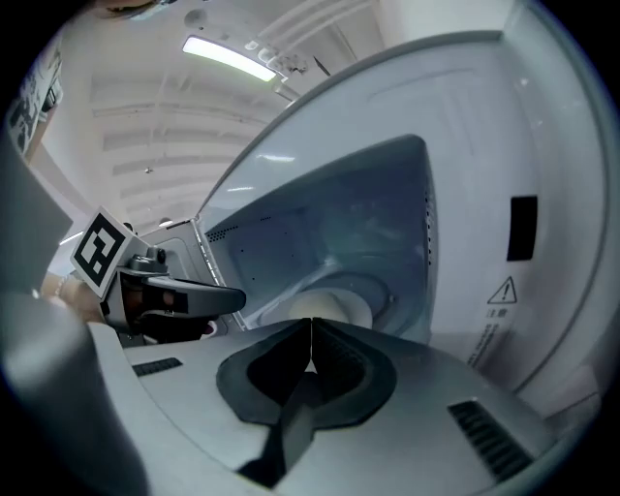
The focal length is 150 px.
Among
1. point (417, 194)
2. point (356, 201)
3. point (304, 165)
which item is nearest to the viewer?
point (304, 165)

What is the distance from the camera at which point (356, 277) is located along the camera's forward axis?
29.0 centimetres

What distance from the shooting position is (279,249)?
336 millimetres

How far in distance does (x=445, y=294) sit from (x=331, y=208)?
33.1cm

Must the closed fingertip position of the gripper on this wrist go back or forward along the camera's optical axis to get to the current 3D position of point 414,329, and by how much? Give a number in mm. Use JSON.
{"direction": "forward", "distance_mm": 29}

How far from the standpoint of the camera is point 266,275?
0.998ft

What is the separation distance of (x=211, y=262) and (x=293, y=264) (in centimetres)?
19.2

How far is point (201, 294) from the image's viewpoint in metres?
0.117

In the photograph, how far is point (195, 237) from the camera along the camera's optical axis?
20.5 cm

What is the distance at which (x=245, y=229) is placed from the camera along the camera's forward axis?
0.887 ft

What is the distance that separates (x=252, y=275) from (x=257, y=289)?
0.030 meters

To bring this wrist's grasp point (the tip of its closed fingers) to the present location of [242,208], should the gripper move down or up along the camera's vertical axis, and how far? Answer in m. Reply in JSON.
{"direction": "up", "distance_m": 0.084}

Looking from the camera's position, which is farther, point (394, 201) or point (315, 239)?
point (315, 239)

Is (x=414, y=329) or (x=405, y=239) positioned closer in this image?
(x=414, y=329)

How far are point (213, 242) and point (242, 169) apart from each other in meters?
0.184

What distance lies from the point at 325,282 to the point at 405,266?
17.0 centimetres

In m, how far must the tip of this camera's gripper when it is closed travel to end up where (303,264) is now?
0.287

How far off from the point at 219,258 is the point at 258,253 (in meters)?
0.080

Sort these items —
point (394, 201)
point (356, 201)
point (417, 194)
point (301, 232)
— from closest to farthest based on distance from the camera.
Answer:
1. point (417, 194)
2. point (394, 201)
3. point (356, 201)
4. point (301, 232)

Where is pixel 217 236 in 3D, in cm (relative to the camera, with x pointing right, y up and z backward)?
(-16.4, 1.7, -22.8)

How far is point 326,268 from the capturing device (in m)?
0.369

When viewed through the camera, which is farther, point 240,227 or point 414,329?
point 240,227

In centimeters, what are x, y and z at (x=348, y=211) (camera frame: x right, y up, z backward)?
(8.6, 8.3, -33.6)

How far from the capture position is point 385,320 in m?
0.170

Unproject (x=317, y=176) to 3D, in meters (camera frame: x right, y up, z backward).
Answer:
(0.003, 0.036, -0.071)

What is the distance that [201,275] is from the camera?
212mm

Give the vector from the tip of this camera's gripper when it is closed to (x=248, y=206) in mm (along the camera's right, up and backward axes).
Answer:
(-44, 85, -4)
